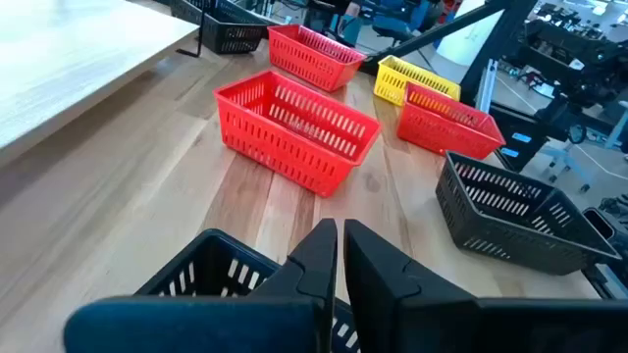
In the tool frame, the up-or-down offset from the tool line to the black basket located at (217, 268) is 5.2 cm down.
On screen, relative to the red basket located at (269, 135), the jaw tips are lower.
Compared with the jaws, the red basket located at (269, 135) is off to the left.
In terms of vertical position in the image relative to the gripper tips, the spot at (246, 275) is further down.
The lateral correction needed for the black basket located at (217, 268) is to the left.
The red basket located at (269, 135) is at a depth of 29.9 cm.
